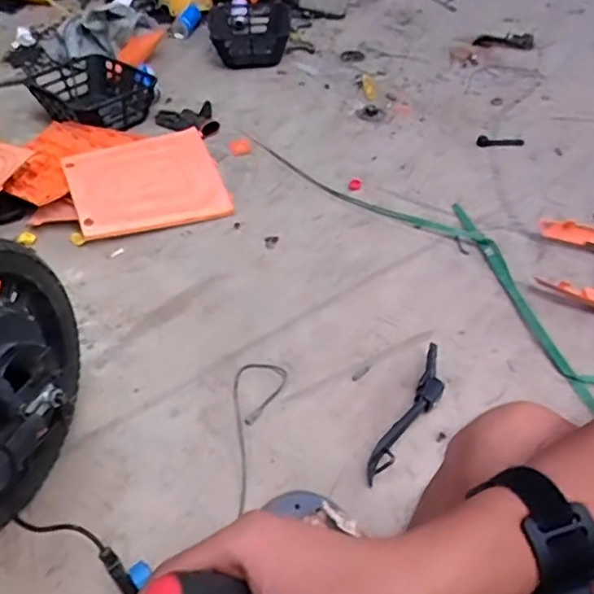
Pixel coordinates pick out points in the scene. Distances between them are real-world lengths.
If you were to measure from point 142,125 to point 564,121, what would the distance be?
131.9 cm

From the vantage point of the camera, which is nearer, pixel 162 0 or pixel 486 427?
pixel 486 427

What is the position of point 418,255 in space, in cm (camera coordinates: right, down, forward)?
(26.5, -8.9, 125.3)

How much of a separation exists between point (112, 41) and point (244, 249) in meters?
1.13

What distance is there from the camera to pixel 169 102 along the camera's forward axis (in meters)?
1.72

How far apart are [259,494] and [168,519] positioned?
0.13 m

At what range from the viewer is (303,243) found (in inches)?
50.14

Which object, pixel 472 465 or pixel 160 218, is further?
pixel 160 218

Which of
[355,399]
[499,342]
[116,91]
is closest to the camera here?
[355,399]

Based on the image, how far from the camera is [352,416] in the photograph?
0.93m

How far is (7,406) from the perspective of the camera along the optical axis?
629 millimetres

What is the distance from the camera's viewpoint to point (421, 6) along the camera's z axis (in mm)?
2534

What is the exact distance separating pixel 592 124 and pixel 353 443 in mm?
1539

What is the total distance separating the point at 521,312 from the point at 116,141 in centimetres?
103.8

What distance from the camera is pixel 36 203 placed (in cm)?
125.2

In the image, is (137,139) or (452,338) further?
(137,139)

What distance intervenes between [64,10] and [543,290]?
2199mm

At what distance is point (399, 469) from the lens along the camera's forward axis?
0.86 metres

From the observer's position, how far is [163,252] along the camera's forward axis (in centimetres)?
122.7

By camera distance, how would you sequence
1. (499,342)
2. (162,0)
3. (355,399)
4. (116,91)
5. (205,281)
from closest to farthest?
(355,399) < (499,342) < (205,281) < (116,91) < (162,0)

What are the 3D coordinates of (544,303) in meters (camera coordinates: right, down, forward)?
(0.495, 0.012, 1.150)

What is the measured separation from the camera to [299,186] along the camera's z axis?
144.0 centimetres

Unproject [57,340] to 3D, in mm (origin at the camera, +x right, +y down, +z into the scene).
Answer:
(-356, 65, 856)
